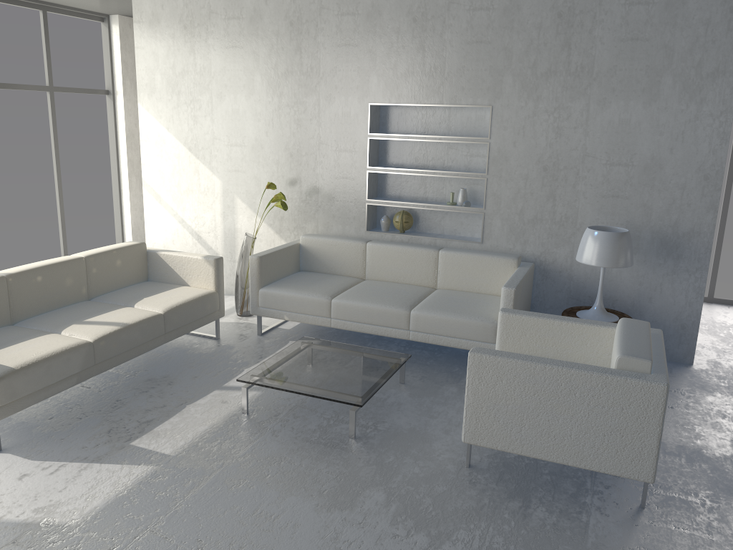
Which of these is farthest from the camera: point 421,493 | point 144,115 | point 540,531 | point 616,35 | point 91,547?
point 144,115

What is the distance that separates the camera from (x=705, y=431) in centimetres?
337

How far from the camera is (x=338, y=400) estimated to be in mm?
3175

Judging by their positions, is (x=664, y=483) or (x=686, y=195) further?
(x=686, y=195)

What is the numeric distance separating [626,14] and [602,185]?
1.08 m

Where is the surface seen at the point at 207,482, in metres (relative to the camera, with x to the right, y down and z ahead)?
(-0.70, 0.91, 2.78)

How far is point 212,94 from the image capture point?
530 cm

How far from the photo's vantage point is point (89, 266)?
4.10 metres

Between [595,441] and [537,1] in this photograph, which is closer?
[595,441]

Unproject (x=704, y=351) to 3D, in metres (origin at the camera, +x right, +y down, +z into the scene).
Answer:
(2.44, 0.55, 4.58)

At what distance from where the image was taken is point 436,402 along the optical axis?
3.63 metres

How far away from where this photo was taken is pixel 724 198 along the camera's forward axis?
5.62 metres

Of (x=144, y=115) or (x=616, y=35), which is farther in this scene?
(x=144, y=115)

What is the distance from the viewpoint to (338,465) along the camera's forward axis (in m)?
2.94

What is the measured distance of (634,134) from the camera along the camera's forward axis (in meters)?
4.15

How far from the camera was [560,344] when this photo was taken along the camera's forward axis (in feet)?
10.7

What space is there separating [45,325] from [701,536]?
11.2 feet

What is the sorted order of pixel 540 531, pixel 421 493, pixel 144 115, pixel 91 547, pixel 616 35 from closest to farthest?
pixel 91 547 → pixel 540 531 → pixel 421 493 → pixel 616 35 → pixel 144 115

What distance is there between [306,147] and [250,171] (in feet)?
1.87

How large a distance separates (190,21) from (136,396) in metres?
3.22

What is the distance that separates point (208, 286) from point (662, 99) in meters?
3.25

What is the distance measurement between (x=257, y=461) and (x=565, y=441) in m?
1.39

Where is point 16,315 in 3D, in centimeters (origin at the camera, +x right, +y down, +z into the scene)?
(-201, 23, 365)
